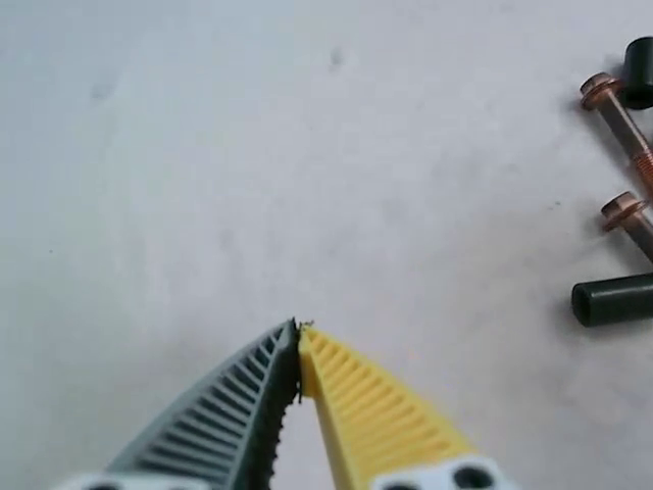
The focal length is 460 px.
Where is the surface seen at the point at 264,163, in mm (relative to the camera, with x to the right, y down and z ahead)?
(-34, -45, 247)

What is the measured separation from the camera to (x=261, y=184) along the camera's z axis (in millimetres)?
241

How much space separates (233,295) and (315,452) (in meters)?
0.08

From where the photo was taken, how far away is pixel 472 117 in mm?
244

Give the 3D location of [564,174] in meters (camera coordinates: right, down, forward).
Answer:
(0.113, -0.035, 0.221)

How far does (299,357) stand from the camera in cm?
12.0

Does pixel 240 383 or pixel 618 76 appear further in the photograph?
pixel 618 76

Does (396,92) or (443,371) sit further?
(396,92)

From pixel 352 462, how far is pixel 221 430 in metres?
0.03

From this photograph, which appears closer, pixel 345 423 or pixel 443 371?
pixel 345 423

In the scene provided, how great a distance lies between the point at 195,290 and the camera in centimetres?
21.8

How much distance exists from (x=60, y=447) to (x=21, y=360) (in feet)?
0.16

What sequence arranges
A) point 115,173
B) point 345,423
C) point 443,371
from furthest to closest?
point 115,173, point 443,371, point 345,423

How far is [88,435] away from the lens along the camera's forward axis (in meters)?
0.20

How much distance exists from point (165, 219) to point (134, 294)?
0.04 m

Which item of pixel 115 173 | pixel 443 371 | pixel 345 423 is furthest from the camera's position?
pixel 115 173

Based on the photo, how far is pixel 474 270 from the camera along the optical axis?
0.20 meters

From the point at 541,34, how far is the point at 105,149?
0.26 metres

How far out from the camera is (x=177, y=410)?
95 mm

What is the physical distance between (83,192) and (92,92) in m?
0.08

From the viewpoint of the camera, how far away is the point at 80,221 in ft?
0.81

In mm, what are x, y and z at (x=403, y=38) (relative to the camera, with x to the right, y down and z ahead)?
(45, -126, 279)

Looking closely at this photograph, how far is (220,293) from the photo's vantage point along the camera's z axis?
0.22 meters
